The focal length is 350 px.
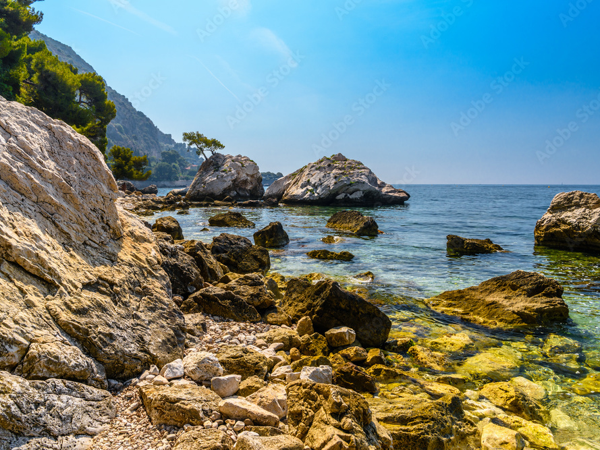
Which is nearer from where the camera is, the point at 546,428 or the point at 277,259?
the point at 546,428

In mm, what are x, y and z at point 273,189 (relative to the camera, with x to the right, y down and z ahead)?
(-4671, -6404, 62473)

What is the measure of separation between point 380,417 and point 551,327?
608 centimetres

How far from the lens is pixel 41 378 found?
3369 millimetres

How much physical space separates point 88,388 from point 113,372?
537 mm

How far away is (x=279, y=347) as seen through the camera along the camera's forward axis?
20.3ft

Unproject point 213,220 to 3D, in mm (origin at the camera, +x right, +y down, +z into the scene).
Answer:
(-6563, -309, 26652)

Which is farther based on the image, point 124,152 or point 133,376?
point 124,152

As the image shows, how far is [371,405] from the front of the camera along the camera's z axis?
4512 mm

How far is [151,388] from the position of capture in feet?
13.0

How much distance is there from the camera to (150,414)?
11.9ft

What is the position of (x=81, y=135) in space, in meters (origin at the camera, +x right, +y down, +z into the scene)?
(-3.96, -1.62, 6.38)

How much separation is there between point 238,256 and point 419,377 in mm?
8086

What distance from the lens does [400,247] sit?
18820 millimetres

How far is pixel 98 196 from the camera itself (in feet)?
19.4

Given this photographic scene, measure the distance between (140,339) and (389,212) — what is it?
4048 cm

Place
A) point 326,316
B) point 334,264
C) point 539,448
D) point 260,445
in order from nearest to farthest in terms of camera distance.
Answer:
1. point 260,445
2. point 539,448
3. point 326,316
4. point 334,264

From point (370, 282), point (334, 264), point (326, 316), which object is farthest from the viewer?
point (334, 264)

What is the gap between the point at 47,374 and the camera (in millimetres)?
3429

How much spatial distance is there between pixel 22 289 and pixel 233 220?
2284cm

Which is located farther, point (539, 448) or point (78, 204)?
point (78, 204)

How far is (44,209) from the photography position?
4.83 metres

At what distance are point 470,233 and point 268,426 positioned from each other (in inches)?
1018
